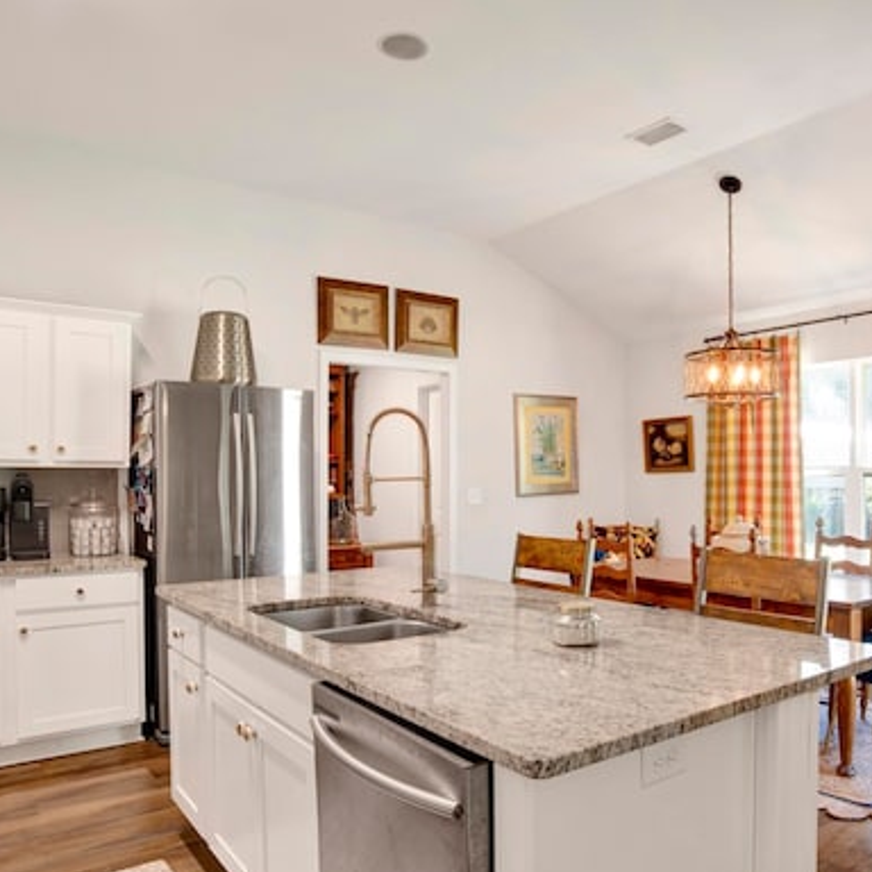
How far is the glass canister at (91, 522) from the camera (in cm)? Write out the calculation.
Edge pixels: (91, 495), (91, 557)
Real span ≈ 31.3 cm
Apparent span = 557 − 495 = 62 px
Focal length ≈ 800 px
Distance from the camera = focal length × real span / apparent span = 800 × 31.3 / 62 = 403.9 cm
